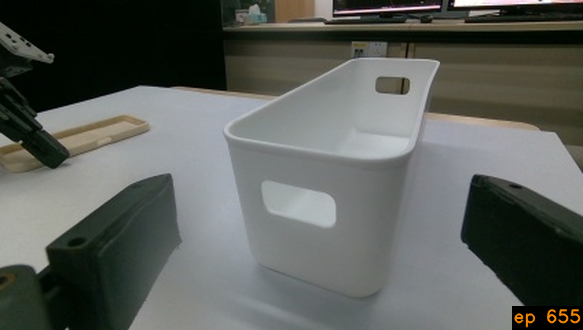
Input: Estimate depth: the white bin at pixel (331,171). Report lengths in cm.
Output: 13.1 cm
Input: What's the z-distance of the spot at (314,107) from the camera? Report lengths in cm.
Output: 26.7 cm
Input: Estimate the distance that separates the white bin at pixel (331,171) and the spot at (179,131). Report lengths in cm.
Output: 35.9 cm
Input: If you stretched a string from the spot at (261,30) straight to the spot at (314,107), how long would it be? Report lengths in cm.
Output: 122.1 cm
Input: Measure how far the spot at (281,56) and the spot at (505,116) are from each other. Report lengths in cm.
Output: 113.6 cm
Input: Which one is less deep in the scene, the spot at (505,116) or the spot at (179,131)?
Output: The spot at (179,131)
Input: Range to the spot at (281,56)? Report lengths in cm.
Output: 165.4 cm
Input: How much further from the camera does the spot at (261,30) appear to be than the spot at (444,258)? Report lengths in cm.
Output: 113.9 cm
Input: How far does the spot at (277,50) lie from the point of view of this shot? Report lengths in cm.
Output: 164.8 cm
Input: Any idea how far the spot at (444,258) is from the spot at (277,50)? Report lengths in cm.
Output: 161.1 cm
